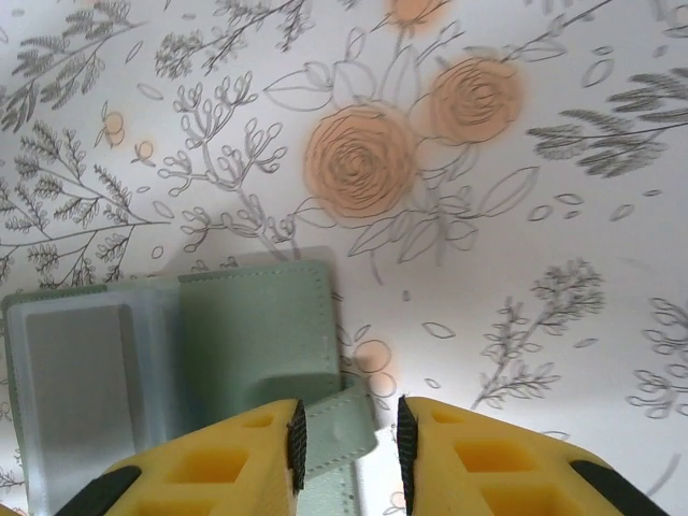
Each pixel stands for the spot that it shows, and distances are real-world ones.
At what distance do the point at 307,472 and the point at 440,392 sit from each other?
0.051 metres

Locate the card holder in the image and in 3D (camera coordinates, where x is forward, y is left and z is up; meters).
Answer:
[253,333], at (0.152, 0.034, -0.028)

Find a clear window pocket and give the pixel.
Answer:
[81, 387]

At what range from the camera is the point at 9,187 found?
193 mm

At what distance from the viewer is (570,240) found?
123 mm

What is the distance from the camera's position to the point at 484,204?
0.425ft

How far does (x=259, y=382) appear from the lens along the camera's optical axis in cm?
15.2

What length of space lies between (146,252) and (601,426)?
171mm

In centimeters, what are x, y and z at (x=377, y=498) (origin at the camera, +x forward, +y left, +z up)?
(14.4, -1.1, -8.3)

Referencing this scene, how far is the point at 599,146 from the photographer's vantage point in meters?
0.119

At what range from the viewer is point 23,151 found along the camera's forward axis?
7.46 inches

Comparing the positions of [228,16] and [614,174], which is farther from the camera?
[228,16]

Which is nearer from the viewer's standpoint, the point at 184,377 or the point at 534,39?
the point at 534,39

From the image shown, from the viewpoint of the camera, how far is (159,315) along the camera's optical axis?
161 mm

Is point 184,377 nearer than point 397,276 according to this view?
No

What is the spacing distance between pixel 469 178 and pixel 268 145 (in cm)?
7.2

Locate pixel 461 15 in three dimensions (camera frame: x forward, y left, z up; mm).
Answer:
(129, -36, 75)

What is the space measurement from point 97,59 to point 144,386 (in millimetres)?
136

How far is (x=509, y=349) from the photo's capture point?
0.423ft
